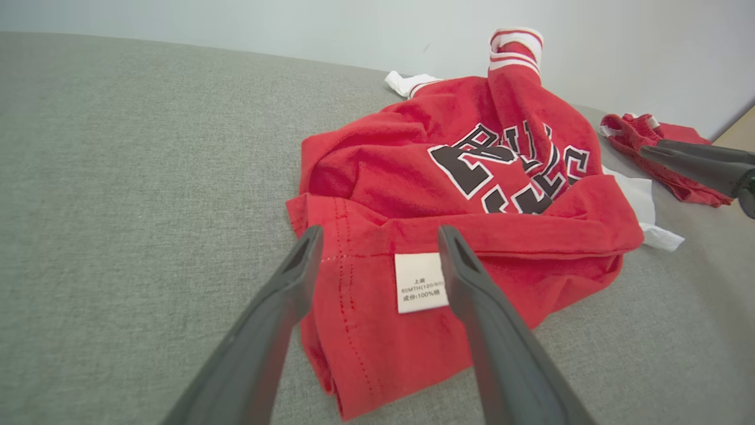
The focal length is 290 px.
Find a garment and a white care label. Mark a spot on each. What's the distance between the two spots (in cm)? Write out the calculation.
Garment: at (475, 154), depth ≈ 19.3 cm
White care label: at (420, 287), depth ≈ 13.4 cm
Offset across the image ≈ 8.6 cm
Depth offset = 19.3 - 13.4 = 5.9 cm
Total distance = sqrt(offset across the image^2 + depth offset^2) = sqrt(8.6^2 + 5.9^2) = 10.4 cm
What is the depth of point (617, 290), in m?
0.199
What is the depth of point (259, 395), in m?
0.059
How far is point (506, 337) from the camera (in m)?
0.061
